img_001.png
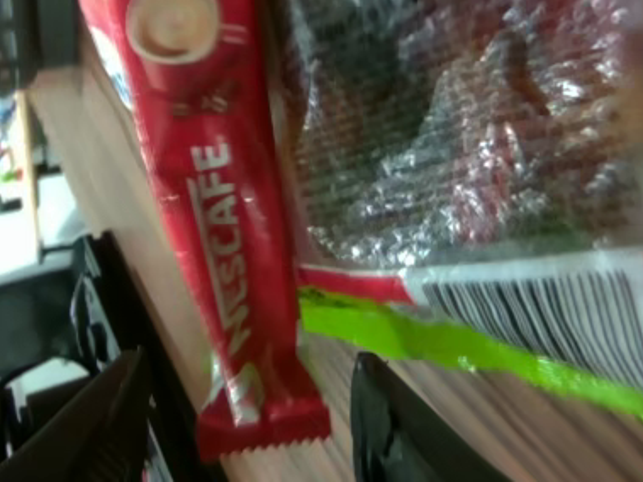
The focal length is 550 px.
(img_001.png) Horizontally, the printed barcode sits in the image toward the right.
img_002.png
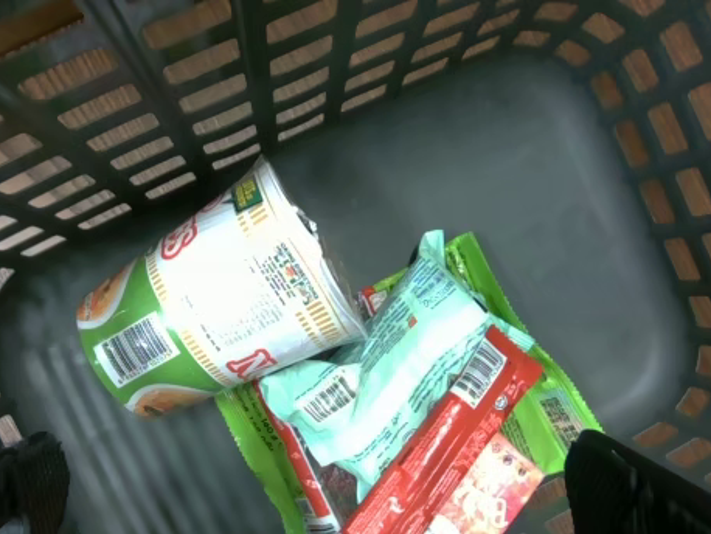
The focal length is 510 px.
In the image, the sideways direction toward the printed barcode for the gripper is left.
